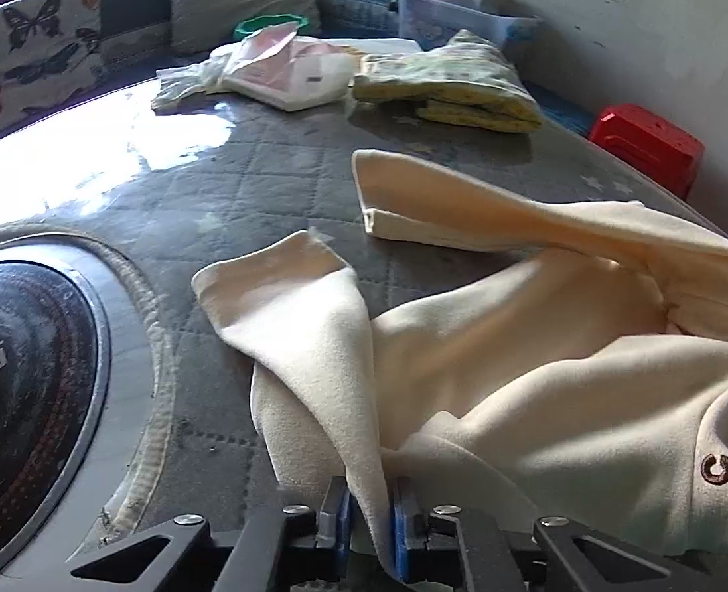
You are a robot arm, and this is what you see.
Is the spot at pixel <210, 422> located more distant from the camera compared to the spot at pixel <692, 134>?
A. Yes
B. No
B
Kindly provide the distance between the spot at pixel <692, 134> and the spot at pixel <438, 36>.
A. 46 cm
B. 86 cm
B
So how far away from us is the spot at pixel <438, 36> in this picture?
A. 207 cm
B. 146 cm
B
